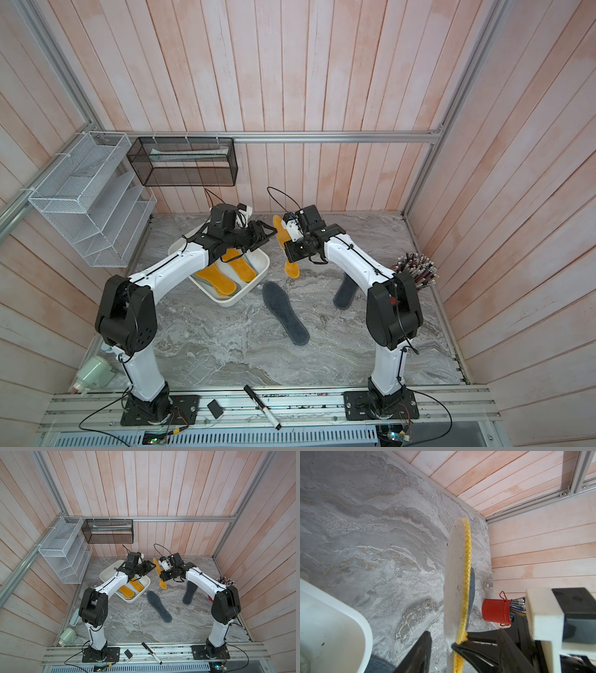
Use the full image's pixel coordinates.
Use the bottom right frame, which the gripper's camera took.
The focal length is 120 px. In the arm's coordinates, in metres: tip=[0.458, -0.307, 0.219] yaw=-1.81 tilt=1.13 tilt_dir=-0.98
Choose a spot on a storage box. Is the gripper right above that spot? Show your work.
Storage box: pixel (347, 624)
Spot straight below the gripper: (367, 616)
Gap right in the picture ≈ -0.034 m
Gap up in the picture ≈ -0.002 m
Picture right, in the arm's axes = (cos(yaw), sin(yaw)) = (cos(-1.81), sin(-1.81)) = (-0.237, -0.972)
Picture up, in the arm's axes = (-sin(yaw), cos(yaw)) = (0.972, -0.237)
Move = gap right × picture right + gap up × picture up = -0.034 × (-0.237, -0.972) + (-0.002) × (0.972, -0.237) = (0.006, 0.034) m
New position = tip + move = (0.458, -0.307) + (0.006, 0.034) = (0.464, -0.273) m
Distance to move = √(0.006² + 0.034²) = 0.035 m
Lined up (within 0.02 m)? 0.035 ≥ 0.02, so no
